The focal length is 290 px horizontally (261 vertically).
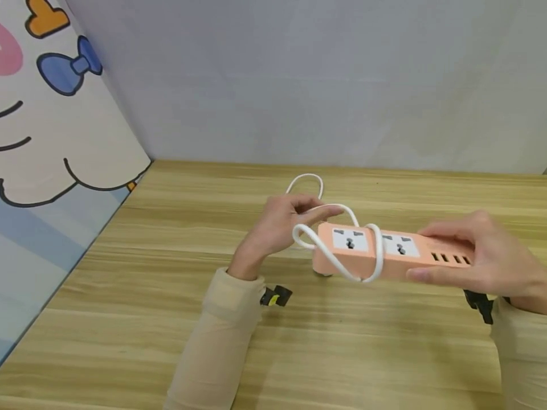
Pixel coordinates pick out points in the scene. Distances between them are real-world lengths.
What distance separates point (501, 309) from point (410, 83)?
50.4 centimetres

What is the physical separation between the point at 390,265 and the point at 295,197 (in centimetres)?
17.2

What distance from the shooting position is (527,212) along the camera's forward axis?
0.538m

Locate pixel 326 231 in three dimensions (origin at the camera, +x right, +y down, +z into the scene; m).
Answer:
(0.052, 0.029, 0.281)

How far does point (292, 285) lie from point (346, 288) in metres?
0.098

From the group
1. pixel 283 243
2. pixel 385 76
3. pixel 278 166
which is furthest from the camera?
pixel 278 166

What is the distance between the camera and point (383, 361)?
41.5cm

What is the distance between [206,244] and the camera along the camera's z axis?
610 mm

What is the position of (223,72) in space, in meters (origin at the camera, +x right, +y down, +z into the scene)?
(-0.105, -0.316, 0.645)

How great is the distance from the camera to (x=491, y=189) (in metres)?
0.595

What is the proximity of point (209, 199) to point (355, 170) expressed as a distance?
367 millimetres

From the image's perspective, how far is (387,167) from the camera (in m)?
0.712

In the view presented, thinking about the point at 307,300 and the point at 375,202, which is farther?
the point at 375,202

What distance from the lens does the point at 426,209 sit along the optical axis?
567mm

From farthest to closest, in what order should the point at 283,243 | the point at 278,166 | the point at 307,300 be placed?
the point at 278,166 > the point at 307,300 > the point at 283,243

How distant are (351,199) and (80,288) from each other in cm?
55.6

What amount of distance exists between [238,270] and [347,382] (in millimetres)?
243

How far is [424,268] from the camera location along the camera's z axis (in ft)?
0.805

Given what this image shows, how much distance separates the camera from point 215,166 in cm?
79.0

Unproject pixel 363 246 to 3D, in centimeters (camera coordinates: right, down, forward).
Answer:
(8.5, 4.4, 26.4)

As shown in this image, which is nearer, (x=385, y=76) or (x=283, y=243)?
(x=283, y=243)

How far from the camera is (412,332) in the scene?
44.0 cm

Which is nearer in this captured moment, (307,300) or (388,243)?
(388,243)
